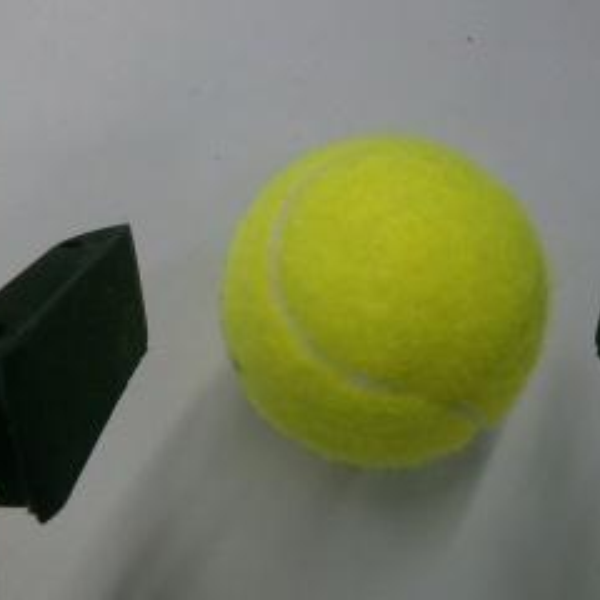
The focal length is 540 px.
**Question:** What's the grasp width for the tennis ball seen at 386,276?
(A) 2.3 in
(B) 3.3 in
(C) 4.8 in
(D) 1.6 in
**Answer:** A

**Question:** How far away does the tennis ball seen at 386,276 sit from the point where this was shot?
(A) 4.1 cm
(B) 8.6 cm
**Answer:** B

